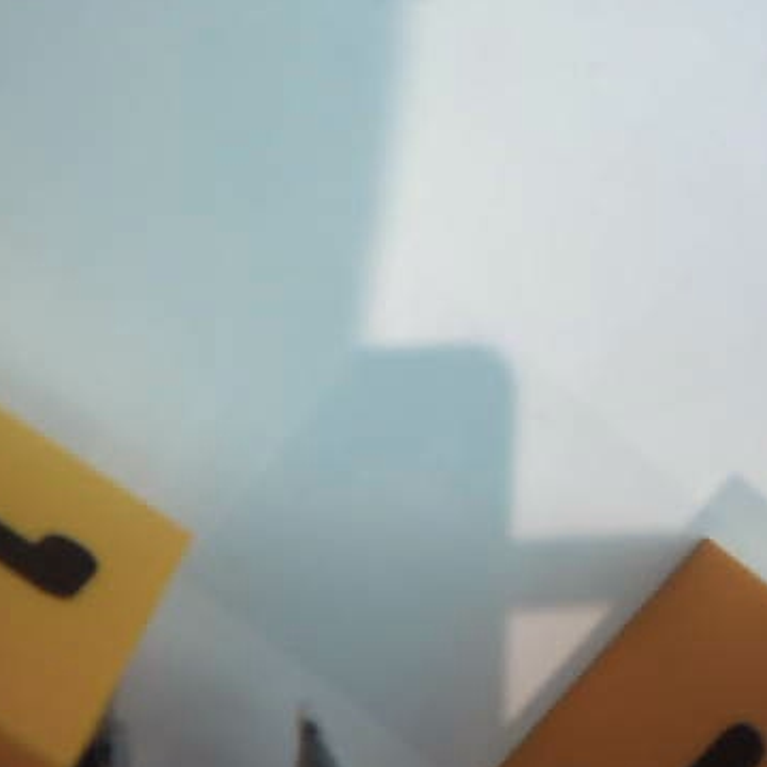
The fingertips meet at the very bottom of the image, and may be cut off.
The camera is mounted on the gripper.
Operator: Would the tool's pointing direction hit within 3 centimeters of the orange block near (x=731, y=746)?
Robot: no
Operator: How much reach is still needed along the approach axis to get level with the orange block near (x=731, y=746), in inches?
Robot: 0.5 inches
